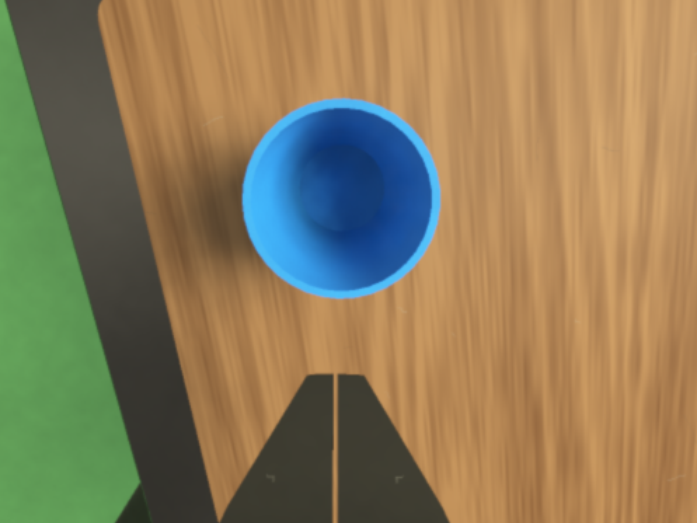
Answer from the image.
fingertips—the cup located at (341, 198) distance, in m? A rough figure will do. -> 0.14
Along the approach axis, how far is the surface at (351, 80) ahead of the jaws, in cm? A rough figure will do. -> 16
